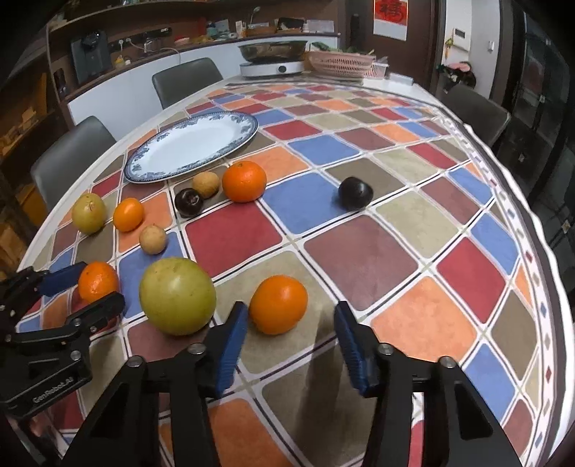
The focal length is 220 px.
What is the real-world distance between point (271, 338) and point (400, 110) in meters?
0.520

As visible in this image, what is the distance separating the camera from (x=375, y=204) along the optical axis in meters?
0.191

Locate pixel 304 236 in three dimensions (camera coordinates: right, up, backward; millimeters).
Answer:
(10, 8, -170)

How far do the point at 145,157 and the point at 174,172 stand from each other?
0.124m

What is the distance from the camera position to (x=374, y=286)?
0.468ft

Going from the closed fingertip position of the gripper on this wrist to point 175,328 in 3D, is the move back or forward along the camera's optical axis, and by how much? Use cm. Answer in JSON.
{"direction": "back", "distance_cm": 2.4}

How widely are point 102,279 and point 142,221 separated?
0.295 ft

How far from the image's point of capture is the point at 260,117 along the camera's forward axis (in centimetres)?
33.5

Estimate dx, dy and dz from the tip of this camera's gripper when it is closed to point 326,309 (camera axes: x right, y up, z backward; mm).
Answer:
(21, -3, -5)

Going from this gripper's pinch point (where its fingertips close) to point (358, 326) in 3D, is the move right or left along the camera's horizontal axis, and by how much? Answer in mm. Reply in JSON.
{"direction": "right", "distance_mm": 29}

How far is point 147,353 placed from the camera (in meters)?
0.115

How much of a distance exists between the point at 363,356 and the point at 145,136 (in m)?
0.527

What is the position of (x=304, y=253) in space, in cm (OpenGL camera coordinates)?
(1.0, -0.5, -16.1)

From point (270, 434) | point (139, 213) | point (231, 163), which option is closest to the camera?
point (270, 434)

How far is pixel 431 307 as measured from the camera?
0.425 ft

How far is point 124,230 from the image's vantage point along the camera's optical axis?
6.94 inches

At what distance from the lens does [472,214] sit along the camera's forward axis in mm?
184

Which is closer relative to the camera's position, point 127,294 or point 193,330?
point 193,330

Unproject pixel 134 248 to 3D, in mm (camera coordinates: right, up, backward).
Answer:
(-148, -1, -172)

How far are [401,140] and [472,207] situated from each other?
15.3 cm

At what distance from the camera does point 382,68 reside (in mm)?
636

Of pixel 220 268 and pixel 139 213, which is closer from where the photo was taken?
pixel 220 268

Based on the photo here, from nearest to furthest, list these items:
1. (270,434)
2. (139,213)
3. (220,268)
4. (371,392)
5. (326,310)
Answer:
(371,392) → (270,434) → (326,310) → (220,268) → (139,213)

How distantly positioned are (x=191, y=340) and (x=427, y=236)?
0.200 metres

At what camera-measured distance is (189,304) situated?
0.345 feet

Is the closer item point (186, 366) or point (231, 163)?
point (186, 366)

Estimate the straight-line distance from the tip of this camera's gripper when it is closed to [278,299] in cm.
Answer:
2.1
